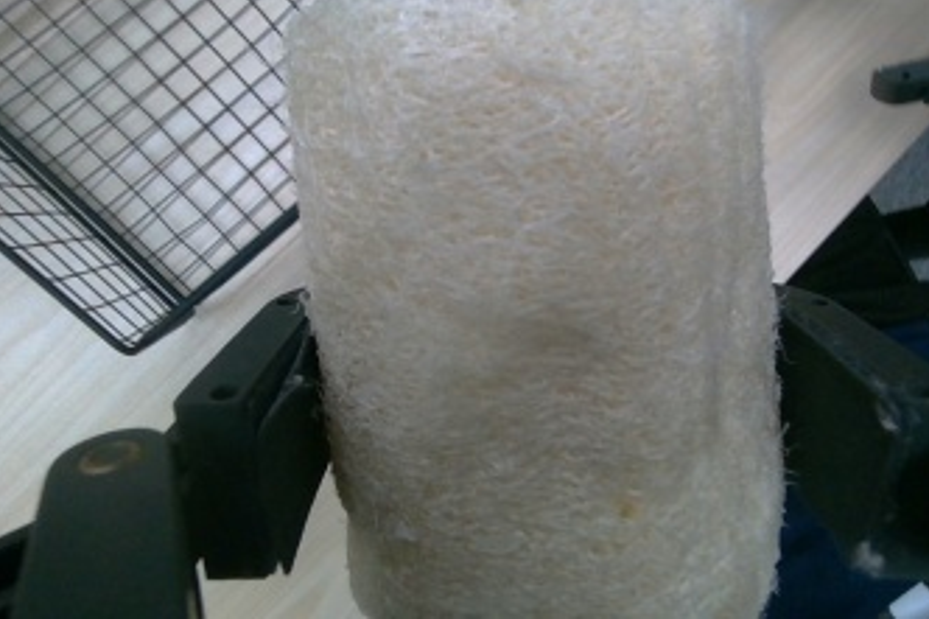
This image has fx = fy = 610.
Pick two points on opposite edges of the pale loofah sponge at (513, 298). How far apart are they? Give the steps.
Physical size ≈ 5.7 cm
Opposite edges: (310, 314), (768, 280)
Size in pixels = √((768 - 310)² + (314 - 280)²) = 459 px
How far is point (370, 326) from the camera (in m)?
0.07
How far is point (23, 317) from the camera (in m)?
0.25
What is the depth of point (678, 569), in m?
0.07
